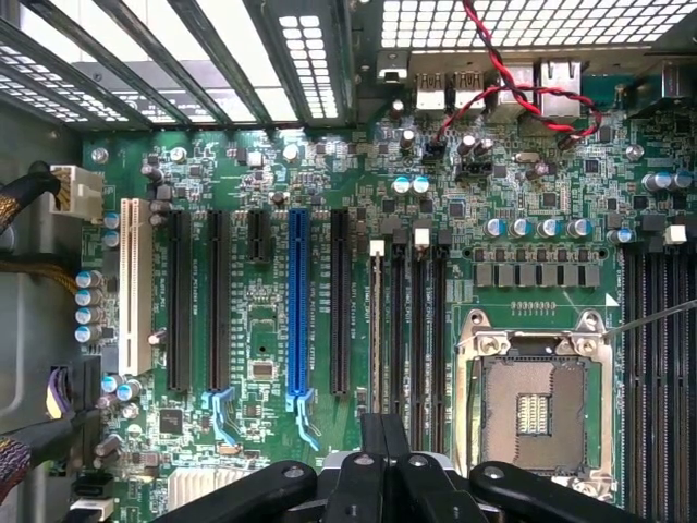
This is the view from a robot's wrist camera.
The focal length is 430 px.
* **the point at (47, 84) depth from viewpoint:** 17 cm
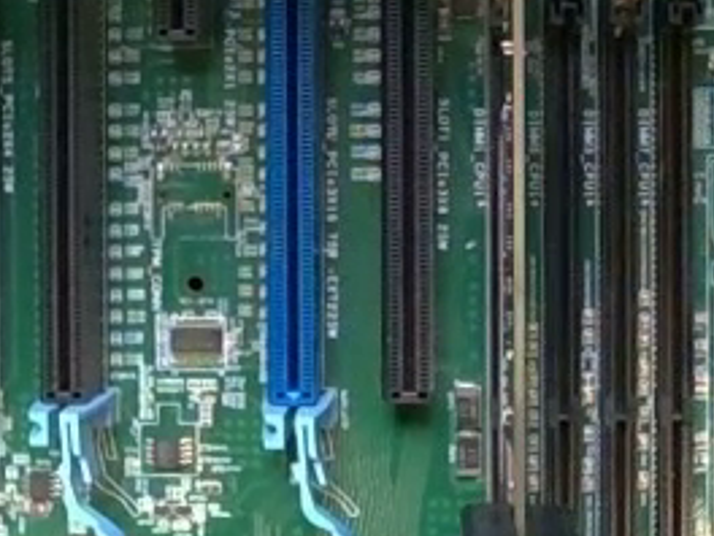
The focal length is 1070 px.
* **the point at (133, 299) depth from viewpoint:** 20 cm
